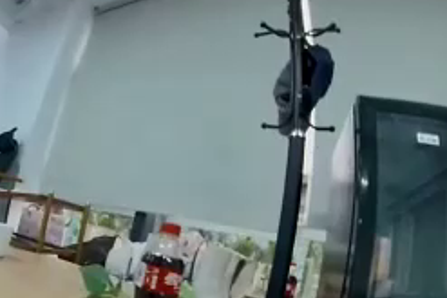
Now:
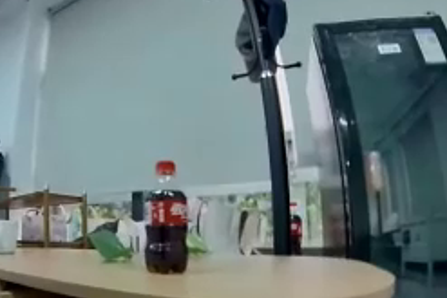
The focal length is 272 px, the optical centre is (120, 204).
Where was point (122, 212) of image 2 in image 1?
[122, 223]
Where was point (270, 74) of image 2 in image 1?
[301, 134]
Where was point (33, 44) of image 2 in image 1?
[72, 38]
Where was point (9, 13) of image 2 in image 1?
[56, 3]
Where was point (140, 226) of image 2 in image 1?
[136, 249]
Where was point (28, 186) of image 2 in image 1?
[34, 182]
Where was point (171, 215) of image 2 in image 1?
[163, 284]
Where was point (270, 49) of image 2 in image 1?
[307, 108]
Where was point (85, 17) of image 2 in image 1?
[130, 24]
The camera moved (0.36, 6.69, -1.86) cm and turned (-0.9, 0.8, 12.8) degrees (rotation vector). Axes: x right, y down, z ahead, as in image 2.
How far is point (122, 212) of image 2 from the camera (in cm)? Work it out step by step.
Same point in image 1: (122, 223)
Lens distortion: small
With the camera's turn undone = (122, 223) rotated by (0.9, -0.8, -12.8) degrees = (122, 218)
Parallax in y = 218 - 212 = 6 px, too small to triangulate
Depth ~ 161.3 cm
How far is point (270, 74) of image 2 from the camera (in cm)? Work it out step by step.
Same point in image 1: (301, 134)
Lens distortion: too large to triangulate
Depth ~ 71.2 cm
